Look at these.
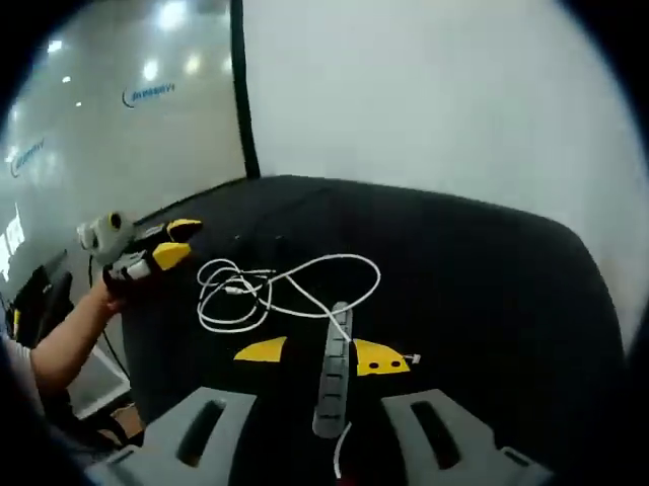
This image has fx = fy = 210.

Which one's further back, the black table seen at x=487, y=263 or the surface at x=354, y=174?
The surface at x=354, y=174

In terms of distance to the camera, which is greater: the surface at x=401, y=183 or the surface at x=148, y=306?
The surface at x=401, y=183

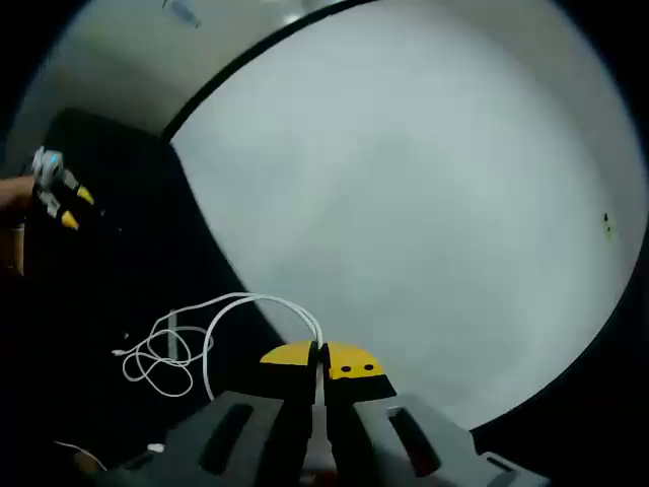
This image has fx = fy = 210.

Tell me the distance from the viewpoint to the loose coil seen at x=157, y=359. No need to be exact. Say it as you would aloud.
Two hundred sixty-two millimetres

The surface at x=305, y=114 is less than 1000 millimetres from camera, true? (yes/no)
Yes

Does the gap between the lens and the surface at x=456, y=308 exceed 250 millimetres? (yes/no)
Yes

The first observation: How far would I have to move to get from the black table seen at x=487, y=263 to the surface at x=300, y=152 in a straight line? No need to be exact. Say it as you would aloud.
Six hundred thirty-eight millimetres

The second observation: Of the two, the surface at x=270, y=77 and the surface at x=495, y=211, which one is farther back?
The surface at x=270, y=77

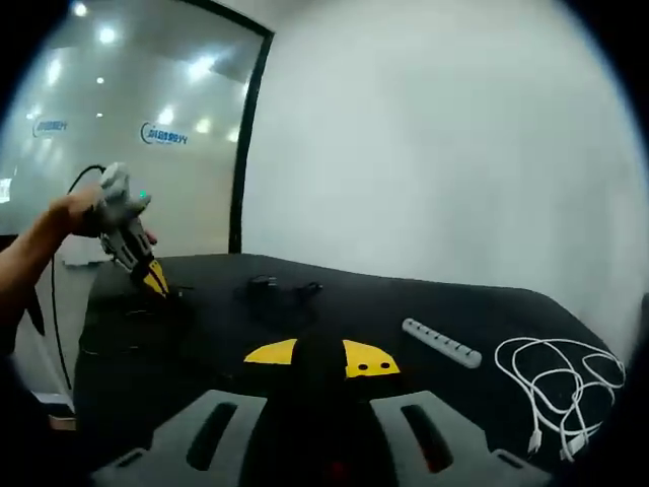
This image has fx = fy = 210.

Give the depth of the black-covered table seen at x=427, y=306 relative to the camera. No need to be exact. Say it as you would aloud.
Three hundred fifty-four millimetres

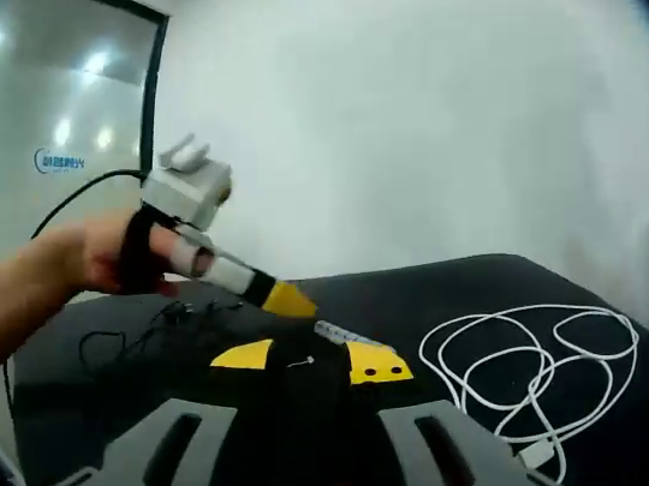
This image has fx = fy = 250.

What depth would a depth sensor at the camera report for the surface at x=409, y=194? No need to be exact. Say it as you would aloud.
Five hundred sixty-four millimetres

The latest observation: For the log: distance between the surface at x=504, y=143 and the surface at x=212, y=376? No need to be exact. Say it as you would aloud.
Six hundred fifty-one millimetres

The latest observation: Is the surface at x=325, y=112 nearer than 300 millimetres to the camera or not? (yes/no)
No

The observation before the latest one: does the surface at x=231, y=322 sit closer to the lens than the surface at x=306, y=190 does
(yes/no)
Yes

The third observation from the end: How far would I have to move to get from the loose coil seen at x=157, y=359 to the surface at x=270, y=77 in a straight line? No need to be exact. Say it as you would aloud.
Nine hundred forty-eight millimetres

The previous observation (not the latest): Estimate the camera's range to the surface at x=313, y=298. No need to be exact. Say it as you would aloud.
Three hundred ninety-four millimetres

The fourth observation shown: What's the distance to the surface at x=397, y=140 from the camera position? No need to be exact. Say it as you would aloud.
Five hundred fifty-five millimetres

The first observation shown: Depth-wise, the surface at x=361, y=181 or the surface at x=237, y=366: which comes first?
The surface at x=237, y=366

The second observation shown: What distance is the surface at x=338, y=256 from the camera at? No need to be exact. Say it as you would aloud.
Six hundred twenty-eight millimetres

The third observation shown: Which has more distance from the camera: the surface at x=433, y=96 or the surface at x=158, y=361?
The surface at x=433, y=96

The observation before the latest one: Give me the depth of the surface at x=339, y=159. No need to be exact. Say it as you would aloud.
Seven hundred twenty-six millimetres

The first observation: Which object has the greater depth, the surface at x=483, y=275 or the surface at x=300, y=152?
The surface at x=300, y=152

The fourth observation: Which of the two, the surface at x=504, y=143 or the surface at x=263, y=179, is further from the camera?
The surface at x=263, y=179

